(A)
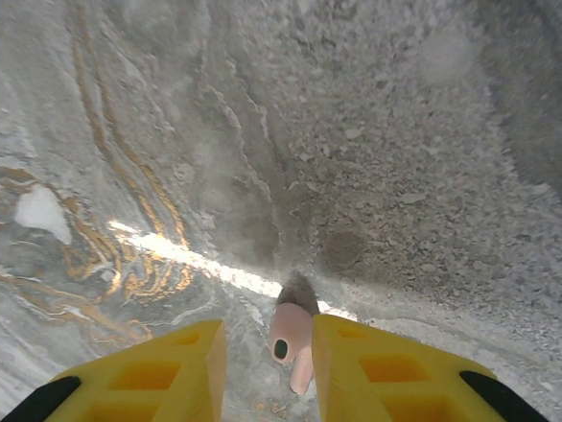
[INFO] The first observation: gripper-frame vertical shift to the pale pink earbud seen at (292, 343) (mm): 8 down
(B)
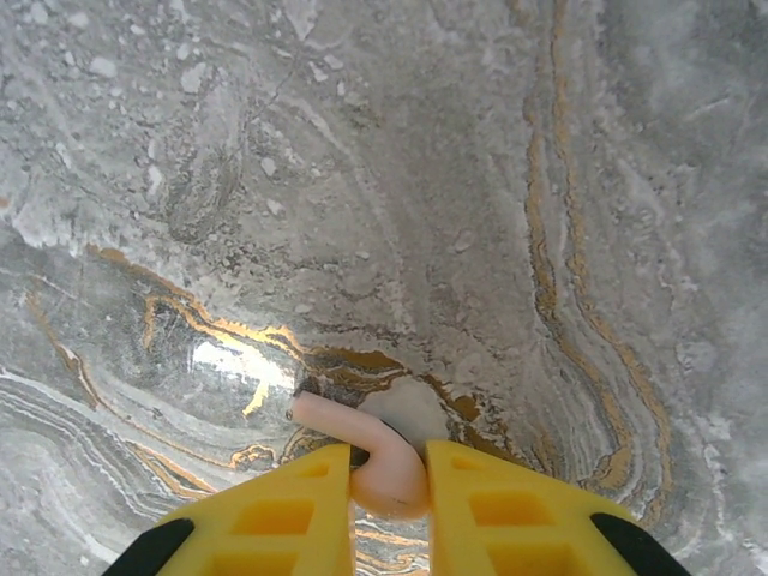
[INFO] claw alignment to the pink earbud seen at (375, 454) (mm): 3 left and 5 up
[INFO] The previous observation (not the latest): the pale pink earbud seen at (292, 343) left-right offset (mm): 6 right
